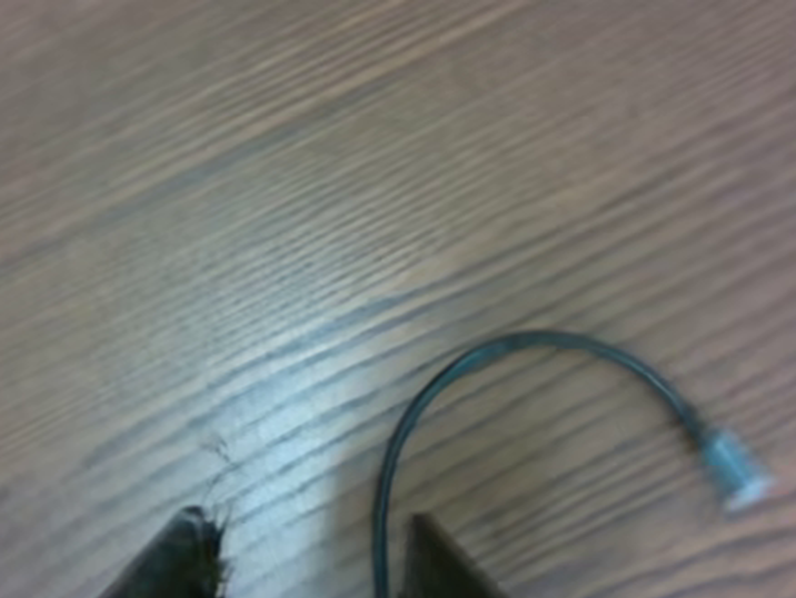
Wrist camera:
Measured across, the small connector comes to 1.6 centimetres.
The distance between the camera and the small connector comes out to 21.2 centimetres.
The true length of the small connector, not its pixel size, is 2.8 centimetres.
